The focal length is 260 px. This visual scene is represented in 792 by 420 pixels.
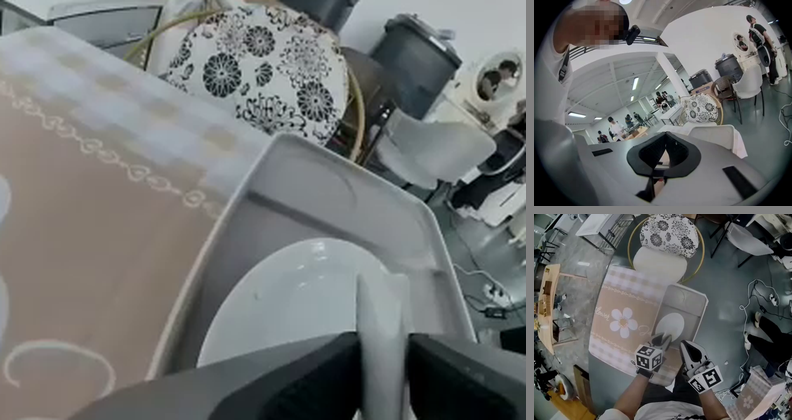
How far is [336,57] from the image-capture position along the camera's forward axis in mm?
543

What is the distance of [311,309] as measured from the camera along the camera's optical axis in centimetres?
17.2

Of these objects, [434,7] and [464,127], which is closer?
[464,127]

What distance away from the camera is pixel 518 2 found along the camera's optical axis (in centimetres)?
115.5

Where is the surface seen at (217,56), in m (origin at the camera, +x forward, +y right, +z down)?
(0.569, -0.119, -0.333)

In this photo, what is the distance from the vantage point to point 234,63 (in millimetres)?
568

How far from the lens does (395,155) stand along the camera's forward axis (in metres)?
0.955

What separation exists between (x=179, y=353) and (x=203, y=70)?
1.912 ft

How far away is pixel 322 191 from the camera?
0.252 m

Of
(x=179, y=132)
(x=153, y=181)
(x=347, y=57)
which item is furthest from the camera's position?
(x=347, y=57)

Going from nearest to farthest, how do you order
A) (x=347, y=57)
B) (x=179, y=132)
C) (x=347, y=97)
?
(x=179, y=132), (x=347, y=97), (x=347, y=57)

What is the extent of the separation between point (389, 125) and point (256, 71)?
61.2 cm

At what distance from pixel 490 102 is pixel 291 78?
249.6 cm

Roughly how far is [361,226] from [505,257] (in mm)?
2773

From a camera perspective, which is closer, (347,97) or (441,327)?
(441,327)

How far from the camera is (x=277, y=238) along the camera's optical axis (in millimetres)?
201

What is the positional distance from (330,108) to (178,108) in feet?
1.205

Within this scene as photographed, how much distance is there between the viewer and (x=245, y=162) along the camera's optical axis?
0.881 ft

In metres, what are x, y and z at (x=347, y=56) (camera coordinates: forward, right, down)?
(1.304, 0.412, -0.871)

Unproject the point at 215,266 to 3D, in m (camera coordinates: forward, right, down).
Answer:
(0.172, -0.030, 0.035)

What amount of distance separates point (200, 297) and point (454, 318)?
21.8 centimetres

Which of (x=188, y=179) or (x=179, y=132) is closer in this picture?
(x=188, y=179)

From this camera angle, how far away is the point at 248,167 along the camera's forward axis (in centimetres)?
26.5
